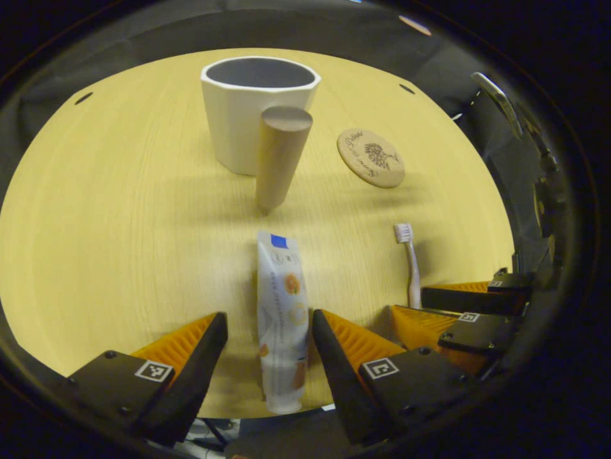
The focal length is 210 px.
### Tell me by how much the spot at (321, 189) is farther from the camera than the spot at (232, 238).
3.9 cm

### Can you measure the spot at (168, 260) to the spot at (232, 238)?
6.0 cm

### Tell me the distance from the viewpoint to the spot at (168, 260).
14.0 cm

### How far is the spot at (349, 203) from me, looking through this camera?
20.5 cm

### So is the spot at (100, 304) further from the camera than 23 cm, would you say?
no

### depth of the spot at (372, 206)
21.3 cm

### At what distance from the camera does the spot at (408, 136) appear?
28.7 cm

